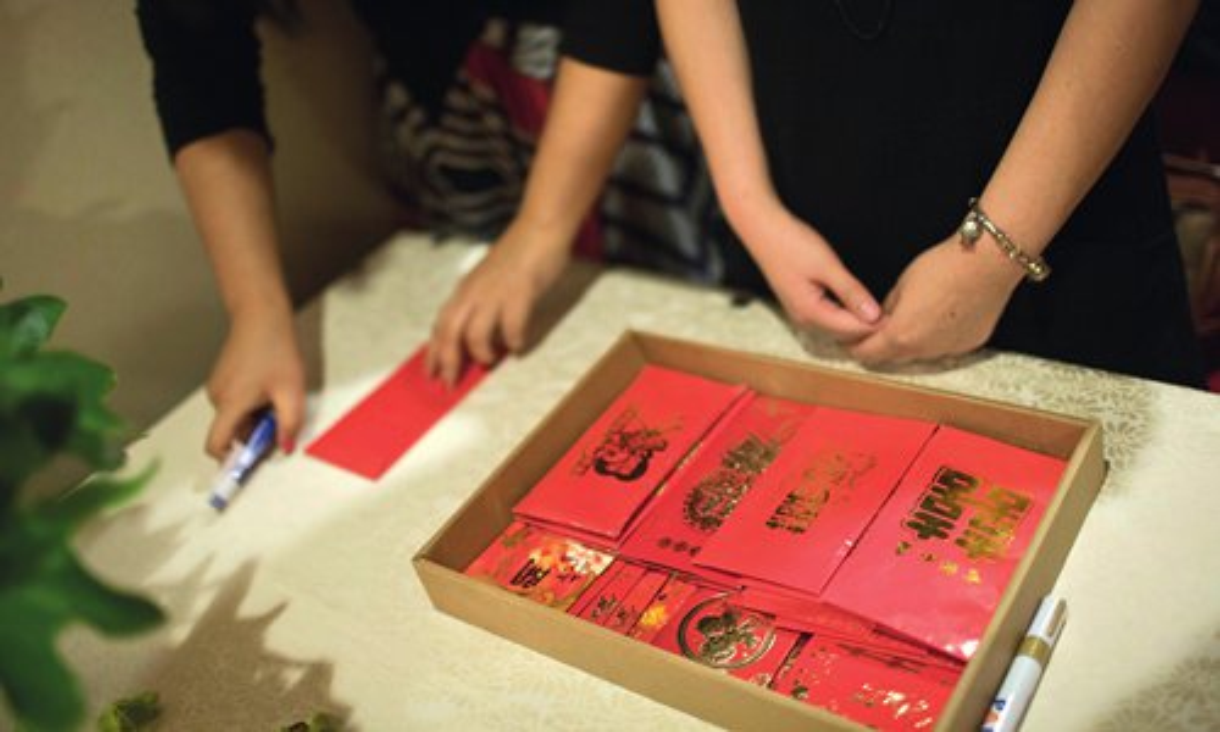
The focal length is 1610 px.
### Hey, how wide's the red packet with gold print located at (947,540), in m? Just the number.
0.084

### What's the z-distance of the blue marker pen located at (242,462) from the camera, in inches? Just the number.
46.2

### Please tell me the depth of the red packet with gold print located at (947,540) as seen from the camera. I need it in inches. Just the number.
37.2

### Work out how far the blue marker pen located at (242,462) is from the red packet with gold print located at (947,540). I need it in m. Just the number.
0.521

